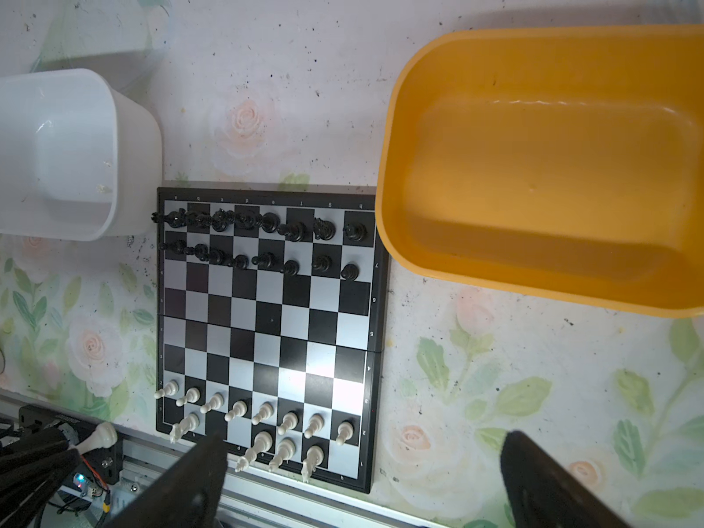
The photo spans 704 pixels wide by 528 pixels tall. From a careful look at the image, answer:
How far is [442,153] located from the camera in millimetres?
276

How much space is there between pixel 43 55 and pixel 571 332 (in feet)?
2.339

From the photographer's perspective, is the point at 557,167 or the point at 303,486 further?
the point at 303,486

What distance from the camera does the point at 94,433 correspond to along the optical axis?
1.369ft

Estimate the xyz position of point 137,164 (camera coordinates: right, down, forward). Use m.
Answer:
(-0.233, -0.101, 0.339)

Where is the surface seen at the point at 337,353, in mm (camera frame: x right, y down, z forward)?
(-14, 87, 300)

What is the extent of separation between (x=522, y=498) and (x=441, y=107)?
0.916 ft

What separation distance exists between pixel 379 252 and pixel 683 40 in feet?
0.773

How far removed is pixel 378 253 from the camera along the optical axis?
0.933 ft

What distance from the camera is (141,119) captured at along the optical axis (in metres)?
0.348

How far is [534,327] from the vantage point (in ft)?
0.849

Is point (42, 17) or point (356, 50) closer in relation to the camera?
point (356, 50)

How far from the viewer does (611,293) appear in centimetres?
20.6

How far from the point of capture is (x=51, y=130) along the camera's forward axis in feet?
1.410

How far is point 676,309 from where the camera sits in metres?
0.178

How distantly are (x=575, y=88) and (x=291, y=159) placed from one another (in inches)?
10.27

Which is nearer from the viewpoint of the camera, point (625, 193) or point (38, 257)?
point (625, 193)

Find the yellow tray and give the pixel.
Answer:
(590,293)
